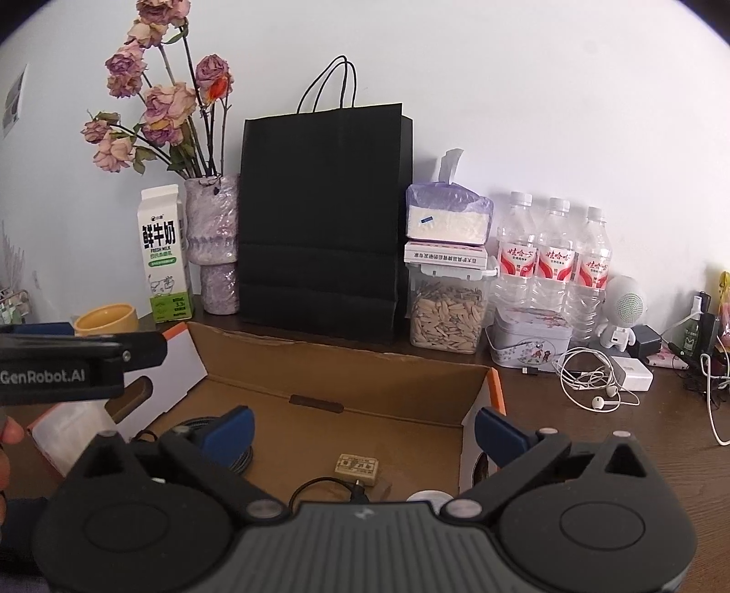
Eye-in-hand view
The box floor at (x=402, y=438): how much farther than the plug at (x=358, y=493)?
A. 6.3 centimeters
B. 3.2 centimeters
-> A
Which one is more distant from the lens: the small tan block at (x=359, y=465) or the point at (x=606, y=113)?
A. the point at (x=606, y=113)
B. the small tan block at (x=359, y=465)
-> A
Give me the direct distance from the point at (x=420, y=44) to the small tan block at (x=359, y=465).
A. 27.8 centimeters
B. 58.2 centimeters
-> B
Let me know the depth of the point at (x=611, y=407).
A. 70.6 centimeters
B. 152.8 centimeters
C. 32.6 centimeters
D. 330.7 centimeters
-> C
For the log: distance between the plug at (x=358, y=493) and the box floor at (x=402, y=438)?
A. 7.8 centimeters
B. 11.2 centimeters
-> A
